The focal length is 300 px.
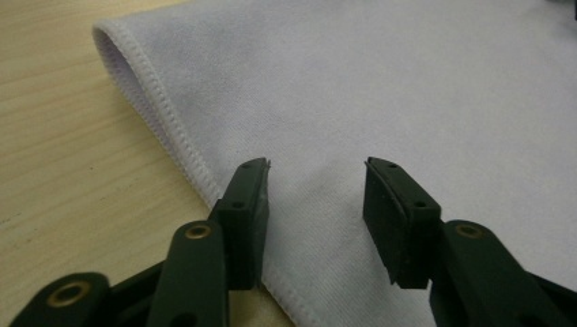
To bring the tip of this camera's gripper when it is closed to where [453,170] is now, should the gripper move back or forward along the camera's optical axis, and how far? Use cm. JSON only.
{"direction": "forward", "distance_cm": 2.6}

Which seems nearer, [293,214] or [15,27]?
[293,214]

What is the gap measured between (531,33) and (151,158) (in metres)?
0.29

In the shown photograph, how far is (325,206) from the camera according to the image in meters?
0.10

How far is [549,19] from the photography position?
250 millimetres

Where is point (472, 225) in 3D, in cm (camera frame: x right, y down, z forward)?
(4.4, 1.5, 6.9)

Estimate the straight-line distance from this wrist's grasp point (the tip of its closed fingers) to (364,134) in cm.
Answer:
4.1

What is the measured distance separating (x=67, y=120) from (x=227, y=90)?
66 mm

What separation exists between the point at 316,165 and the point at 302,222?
2.6 cm

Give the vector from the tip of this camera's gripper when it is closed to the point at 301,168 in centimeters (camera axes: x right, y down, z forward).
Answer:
(-0.5, -0.5, 0.0)

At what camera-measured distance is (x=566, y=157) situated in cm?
16.6

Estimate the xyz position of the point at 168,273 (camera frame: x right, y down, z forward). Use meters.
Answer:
(-0.023, 0.021, 0.056)

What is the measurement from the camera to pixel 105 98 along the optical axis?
4.98 inches

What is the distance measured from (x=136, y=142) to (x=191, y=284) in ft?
0.28

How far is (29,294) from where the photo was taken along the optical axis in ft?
0.29

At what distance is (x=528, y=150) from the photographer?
0.16m

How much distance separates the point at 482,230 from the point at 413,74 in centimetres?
13.3

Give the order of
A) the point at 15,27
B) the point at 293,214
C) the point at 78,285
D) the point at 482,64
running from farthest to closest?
the point at 482,64
the point at 15,27
the point at 293,214
the point at 78,285

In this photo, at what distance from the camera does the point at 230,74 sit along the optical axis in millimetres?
132

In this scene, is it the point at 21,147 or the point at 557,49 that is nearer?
the point at 21,147

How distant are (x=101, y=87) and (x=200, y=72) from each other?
1.88 inches

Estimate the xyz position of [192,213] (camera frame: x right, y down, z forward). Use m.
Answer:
(-0.034, 0.018, 0.104)

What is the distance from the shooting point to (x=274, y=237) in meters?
0.10

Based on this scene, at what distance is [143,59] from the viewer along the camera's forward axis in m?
0.10

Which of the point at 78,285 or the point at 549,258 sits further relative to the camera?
the point at 549,258

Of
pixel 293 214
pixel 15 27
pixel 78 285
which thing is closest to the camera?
pixel 78 285

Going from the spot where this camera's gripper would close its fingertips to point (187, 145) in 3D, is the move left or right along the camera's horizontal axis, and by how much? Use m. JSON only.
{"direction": "left", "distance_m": 0.044}
